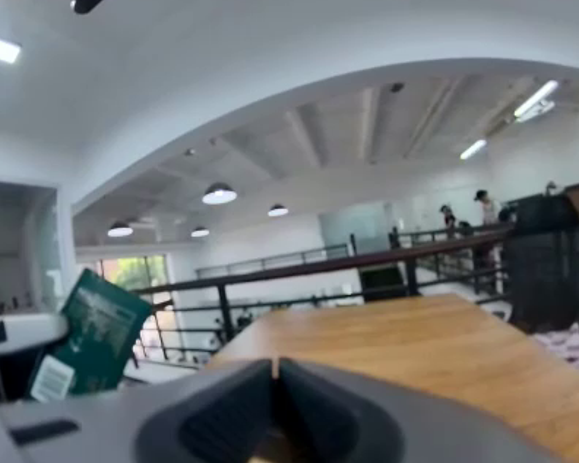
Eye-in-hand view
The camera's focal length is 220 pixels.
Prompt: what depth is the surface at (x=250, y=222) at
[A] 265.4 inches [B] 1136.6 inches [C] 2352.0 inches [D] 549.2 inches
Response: [A]

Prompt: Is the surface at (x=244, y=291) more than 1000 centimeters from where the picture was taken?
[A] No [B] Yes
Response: [A]

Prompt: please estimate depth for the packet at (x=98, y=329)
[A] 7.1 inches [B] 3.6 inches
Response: [A]

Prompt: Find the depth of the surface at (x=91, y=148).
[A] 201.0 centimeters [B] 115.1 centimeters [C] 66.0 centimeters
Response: [A]

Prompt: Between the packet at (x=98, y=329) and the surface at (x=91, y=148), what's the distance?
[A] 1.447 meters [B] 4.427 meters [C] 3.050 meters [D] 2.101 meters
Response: [C]

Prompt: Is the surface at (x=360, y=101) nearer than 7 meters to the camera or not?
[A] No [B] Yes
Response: [B]

